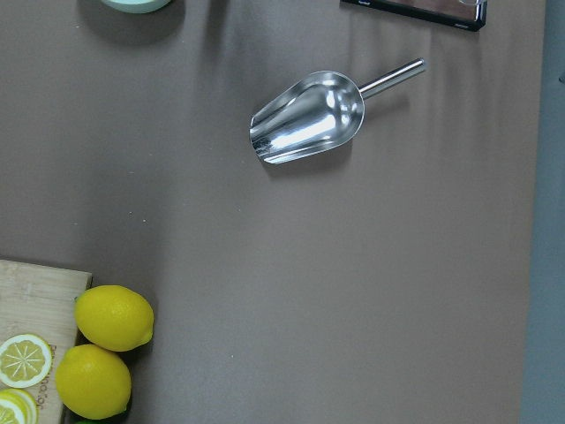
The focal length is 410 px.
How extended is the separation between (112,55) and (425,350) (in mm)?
558

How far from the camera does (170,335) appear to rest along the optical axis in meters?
0.494

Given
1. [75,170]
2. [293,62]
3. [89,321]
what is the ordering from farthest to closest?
[293,62] → [75,170] → [89,321]

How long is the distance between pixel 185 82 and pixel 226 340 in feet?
1.093

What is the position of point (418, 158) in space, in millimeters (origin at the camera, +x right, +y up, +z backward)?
(186, 72, -565)

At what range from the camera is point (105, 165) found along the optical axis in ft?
1.661

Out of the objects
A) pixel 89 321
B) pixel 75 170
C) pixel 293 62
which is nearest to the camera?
pixel 89 321

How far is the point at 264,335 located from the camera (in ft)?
1.673

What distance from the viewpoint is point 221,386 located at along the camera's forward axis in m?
0.496

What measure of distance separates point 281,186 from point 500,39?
15.75 inches

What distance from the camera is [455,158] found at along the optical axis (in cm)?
57.2

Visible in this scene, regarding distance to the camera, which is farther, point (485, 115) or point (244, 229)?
point (485, 115)

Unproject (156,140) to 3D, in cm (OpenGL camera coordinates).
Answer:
(-16.1, 8.9, -51.8)

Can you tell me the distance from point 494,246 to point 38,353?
58.7cm

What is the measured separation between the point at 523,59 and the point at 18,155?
0.704 metres

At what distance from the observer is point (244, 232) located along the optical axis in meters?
0.521

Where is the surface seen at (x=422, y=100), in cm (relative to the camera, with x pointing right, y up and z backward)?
(19.6, 15.6, -57.6)

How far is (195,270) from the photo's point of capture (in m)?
0.507

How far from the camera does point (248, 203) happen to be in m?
0.526

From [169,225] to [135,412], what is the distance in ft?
0.730

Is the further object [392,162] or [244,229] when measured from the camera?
[392,162]

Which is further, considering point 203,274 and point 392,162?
point 392,162

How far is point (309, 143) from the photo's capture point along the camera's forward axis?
20.63 inches
